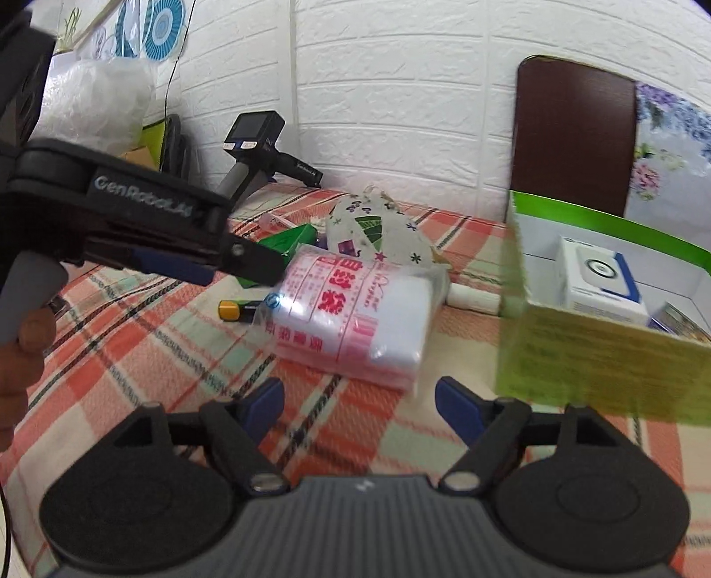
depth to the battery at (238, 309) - 23 cm
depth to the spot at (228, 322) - 24 cm
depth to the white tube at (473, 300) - 24 cm
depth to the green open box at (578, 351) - 14 cm
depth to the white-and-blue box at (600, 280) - 22 cm
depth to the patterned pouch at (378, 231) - 27 cm
